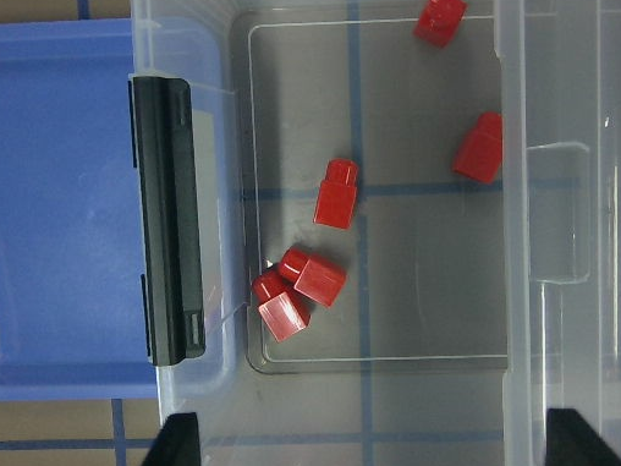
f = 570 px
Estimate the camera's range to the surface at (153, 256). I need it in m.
About 0.345 m.
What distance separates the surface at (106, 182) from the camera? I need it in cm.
Roughly 51.9 cm.
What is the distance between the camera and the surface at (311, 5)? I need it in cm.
The depth is 48.8 cm.
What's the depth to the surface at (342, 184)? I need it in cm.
It's roughly 47.6 cm from the lens.
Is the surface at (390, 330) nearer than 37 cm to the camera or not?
Nope.
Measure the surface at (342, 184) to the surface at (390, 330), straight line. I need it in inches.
It's about 5.8 in.
